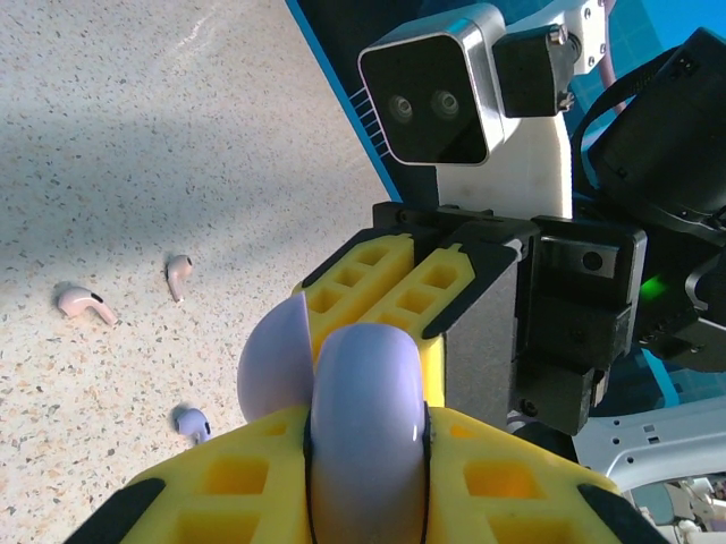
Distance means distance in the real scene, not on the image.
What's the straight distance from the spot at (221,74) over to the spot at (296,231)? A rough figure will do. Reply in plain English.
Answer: Roughly 182 millimetres in a straight line.
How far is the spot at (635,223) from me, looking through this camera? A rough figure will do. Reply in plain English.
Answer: I'd say 187 millimetres.
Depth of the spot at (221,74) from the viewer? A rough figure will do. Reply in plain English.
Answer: Roughly 454 millimetres.
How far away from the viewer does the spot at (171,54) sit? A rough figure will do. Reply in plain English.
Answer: Its depth is about 400 millimetres.
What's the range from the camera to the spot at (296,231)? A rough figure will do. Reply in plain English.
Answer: 453 millimetres, roughly.
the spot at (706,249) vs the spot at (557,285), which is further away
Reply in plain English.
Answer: My answer is the spot at (706,249).
